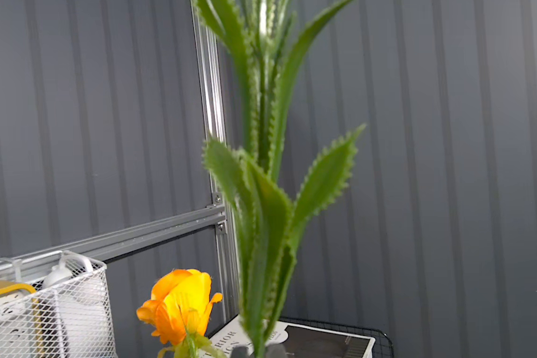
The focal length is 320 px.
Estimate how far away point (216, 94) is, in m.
0.680
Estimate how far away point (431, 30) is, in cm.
51.2
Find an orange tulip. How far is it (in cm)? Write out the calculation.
Position in the image: (176, 310)
Edge pixels: (153, 286), (207, 324)
Size in the image = √((207 - 153)² + (324 - 286)²) = 66 px
Physical size ≈ 6.1 cm
Distance = focal length × physical size / size in the image = 320 × 6.1 / 66 = 29.6 cm
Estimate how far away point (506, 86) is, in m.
0.472
